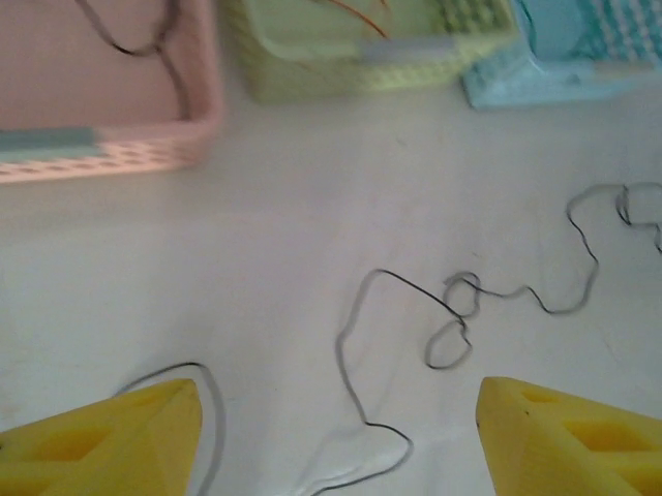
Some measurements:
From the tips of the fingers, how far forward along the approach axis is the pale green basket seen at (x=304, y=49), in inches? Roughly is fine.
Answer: approximately 8 in
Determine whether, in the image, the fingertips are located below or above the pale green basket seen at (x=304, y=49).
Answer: below
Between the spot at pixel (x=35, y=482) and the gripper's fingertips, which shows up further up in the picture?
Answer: the gripper's fingertips
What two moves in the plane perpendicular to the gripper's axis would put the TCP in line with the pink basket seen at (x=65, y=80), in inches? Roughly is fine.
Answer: 7 in to the left, 2 in up
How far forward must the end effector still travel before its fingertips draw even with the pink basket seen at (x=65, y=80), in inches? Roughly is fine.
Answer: approximately 9 in
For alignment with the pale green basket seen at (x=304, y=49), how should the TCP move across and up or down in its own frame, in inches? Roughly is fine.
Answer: 1 in to the left, 3 in up
